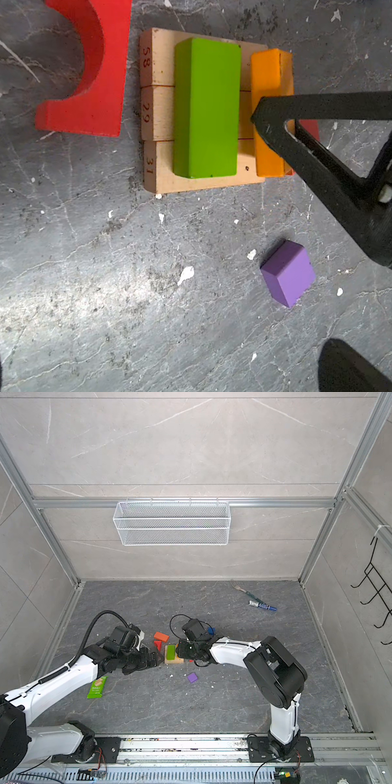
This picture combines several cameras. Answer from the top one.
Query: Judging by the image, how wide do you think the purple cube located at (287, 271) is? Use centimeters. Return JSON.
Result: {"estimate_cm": 3.5}
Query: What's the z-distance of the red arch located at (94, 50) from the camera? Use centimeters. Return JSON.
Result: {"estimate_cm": 13.7}
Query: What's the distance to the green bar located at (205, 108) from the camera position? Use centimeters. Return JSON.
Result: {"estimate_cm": 15.4}
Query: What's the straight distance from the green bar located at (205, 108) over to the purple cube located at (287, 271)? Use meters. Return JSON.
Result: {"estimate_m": 0.125}
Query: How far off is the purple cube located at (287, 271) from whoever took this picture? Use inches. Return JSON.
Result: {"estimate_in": 8.5}
